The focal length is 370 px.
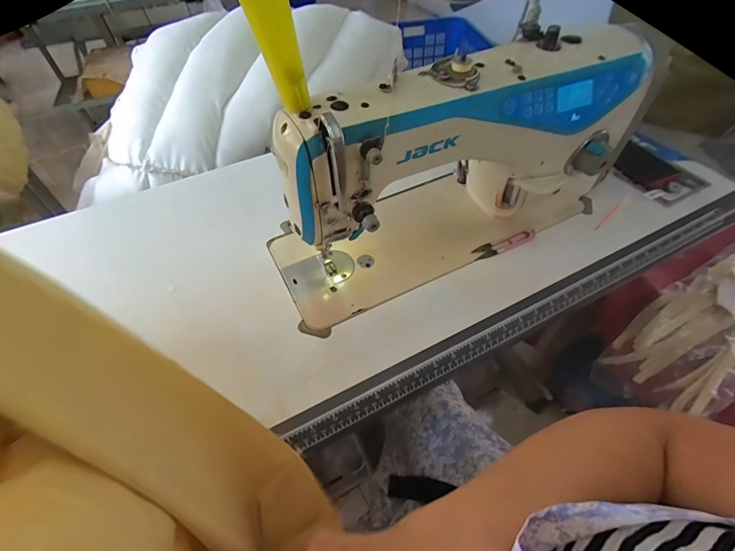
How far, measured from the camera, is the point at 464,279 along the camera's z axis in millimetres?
512

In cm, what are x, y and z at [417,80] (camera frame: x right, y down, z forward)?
(5.4, -21.0, 39.9)

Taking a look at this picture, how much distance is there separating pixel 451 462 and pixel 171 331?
16.00 inches

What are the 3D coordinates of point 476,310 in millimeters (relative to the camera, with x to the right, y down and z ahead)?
(147, 47, 497)

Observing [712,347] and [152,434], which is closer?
[152,434]

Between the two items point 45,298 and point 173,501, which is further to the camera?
point 173,501

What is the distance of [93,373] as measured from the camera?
0.202 metres

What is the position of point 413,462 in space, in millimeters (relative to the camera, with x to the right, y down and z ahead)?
(70, 286, 566)

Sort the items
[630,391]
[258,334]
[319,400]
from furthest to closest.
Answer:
[630,391]
[258,334]
[319,400]

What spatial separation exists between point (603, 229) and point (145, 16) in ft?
7.273

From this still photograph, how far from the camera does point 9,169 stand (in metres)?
0.757

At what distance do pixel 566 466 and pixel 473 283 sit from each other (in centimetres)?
28.1

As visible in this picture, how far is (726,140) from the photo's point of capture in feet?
4.469

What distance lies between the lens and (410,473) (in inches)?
22.48

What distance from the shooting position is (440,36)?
2.118 meters

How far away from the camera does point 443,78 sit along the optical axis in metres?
0.393

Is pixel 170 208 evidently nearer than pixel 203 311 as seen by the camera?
No

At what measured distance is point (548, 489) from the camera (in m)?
0.248

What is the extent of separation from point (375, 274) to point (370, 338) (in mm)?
98

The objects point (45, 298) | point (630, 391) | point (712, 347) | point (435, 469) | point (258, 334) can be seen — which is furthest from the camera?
point (630, 391)

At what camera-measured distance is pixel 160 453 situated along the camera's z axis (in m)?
0.222

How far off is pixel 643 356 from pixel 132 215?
93.2cm

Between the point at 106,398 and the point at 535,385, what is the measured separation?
1.118 meters
